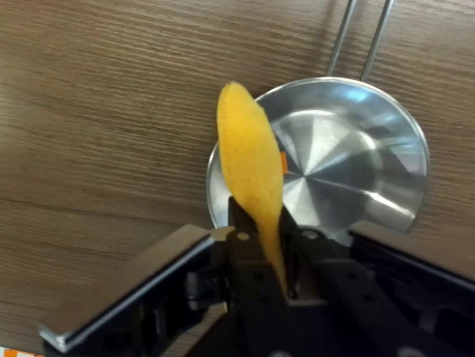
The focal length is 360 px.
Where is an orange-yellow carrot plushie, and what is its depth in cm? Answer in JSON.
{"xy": [248, 147], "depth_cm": 16.1}
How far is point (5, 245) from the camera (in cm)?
30.7
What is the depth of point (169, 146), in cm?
26.7
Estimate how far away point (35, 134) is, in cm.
27.2
